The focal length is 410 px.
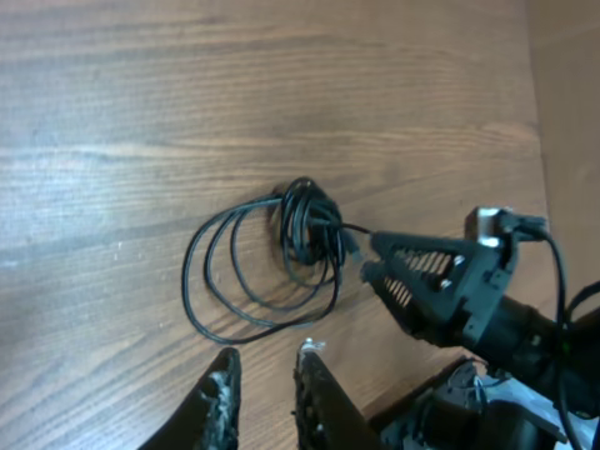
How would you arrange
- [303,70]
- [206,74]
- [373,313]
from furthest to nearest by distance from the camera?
[373,313] > [303,70] > [206,74]

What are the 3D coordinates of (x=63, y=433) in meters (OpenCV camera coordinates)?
(-0.182, 0.160, 0.298)

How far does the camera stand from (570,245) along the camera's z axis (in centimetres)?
90.9

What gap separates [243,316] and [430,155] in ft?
1.30

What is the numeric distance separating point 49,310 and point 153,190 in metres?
0.13

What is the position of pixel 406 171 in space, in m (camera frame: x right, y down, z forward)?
(0.152, -0.076, 0.592)

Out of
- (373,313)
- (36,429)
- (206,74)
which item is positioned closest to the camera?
(36,429)

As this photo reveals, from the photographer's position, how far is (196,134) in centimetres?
37.9

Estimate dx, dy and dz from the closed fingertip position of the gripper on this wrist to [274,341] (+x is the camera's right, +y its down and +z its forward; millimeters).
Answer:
(-20, 91, 337)

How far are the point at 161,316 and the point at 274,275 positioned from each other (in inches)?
5.05

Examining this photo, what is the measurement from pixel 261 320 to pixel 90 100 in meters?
0.26

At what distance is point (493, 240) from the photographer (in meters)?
0.36

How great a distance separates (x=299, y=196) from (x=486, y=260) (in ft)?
0.64

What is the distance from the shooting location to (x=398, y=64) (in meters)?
0.59

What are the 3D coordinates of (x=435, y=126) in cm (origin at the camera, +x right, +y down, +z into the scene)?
(21.0, -15.2, 64.4)

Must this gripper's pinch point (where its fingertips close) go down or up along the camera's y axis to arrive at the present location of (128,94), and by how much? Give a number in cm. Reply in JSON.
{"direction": "up", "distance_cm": 14.6}

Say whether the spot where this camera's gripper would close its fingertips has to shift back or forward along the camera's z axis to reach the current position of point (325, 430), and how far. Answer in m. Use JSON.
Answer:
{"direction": "back", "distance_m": 0.035}

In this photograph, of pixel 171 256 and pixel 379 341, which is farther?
pixel 379 341

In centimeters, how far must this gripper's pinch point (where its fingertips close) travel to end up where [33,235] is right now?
27.4

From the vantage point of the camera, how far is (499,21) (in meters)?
0.81

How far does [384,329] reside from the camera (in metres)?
0.55

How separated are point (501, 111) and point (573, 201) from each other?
27.2 cm

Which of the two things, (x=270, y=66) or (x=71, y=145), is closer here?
(x=71, y=145)

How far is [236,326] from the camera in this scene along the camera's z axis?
40.2 cm

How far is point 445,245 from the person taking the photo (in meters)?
0.31

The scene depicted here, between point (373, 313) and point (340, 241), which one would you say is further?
point (373, 313)

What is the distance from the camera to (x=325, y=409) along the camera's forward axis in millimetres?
65
